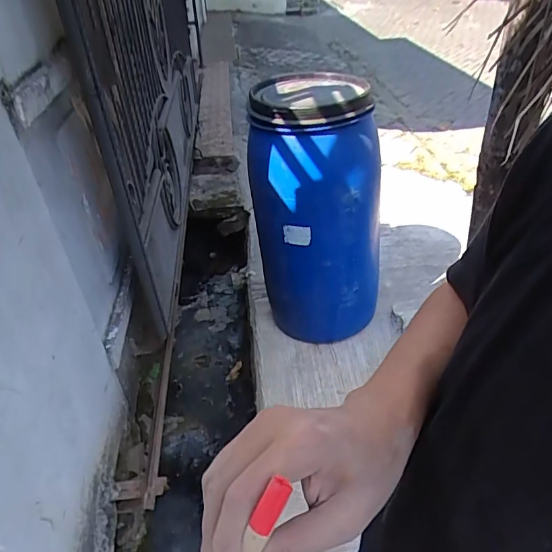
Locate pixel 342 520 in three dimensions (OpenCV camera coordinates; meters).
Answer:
(0.037, 0.136, 0.254)

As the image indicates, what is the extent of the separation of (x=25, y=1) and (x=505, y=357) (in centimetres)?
128.1

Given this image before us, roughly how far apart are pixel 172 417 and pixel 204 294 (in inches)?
32.72

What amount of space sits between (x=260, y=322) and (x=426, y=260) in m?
0.976

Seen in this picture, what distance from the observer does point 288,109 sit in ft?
4.528

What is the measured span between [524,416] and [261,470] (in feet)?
0.484

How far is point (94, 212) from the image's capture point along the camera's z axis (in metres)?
1.524

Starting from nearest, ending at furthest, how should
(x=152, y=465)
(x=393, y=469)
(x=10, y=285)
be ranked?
(x=393, y=469)
(x=10, y=285)
(x=152, y=465)

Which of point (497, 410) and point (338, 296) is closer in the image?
point (497, 410)

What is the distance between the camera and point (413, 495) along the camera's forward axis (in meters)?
0.332

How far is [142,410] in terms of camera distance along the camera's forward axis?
1922mm

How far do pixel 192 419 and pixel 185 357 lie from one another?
1.396 ft

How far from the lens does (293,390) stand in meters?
1.753

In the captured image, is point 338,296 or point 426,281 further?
point 426,281

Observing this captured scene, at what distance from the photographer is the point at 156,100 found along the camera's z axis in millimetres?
2156

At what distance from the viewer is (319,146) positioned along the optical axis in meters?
1.426

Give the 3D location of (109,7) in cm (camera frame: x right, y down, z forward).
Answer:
(-56.9, -91.9, 155.6)

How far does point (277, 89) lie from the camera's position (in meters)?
1.558

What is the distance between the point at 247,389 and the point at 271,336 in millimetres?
389

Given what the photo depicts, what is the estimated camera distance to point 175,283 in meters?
2.090

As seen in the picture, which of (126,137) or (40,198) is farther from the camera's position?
(126,137)

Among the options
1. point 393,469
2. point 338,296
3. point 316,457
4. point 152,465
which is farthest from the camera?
point 338,296

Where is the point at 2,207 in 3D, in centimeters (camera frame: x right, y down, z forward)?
(-59.1, -14.9, 98.4)
